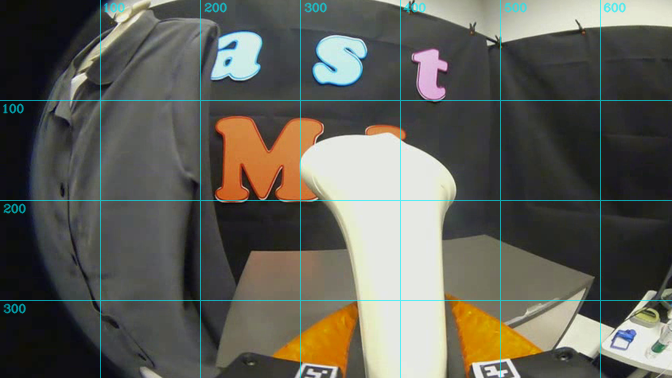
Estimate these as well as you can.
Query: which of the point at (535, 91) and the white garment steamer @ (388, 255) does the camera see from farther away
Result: the point at (535, 91)
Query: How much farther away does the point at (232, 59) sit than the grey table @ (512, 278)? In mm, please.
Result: ~530 millimetres
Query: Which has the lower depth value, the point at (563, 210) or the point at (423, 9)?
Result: the point at (563, 210)
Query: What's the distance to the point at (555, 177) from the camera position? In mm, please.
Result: ~838 millimetres
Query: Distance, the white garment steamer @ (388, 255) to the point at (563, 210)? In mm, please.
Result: ~1161 millimetres
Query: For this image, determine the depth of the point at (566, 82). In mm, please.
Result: ~747 millimetres
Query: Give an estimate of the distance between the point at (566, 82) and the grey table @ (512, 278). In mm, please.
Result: ~1162 millimetres
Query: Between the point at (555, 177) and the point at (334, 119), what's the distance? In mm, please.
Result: ~986 millimetres
